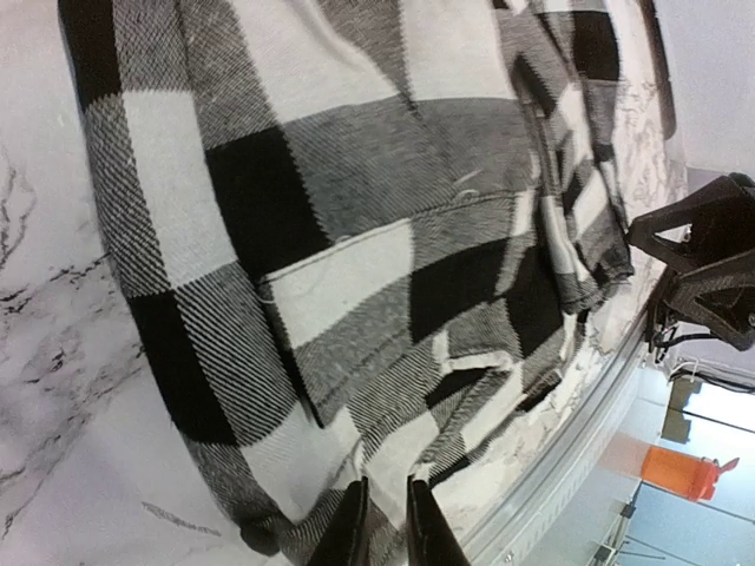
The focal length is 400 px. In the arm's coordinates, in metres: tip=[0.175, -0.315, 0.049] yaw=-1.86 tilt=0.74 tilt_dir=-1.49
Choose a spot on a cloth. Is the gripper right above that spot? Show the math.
Cloth: at (360, 206)
Where the gripper would land: (343, 463)
Error right in the picture ≈ 0.004 m
Error up in the picture ≈ 0.072 m
Picture right, in the arm's axes = (cos(yaw), sin(yaw)) = (cos(-1.86), sin(-1.86)) = (-0.285, -0.958)
Picture up, in the arm's axes = (-sin(yaw), cos(yaw)) = (0.958, -0.285)
Move = error right × picture right + error up × picture up = 0.004 × (-0.285, -0.958) + 0.072 × (0.958, -0.285) = (0.068, -0.024) m
Goal = tip + move = (0.175, -0.315) + (0.068, -0.024) = (0.243, -0.339) m
Distance to move = √(0.068² + (-0.024)²) = 0.072 m
Lined up (within 0.02 m)? 0.072 ≥ 0.02, so no
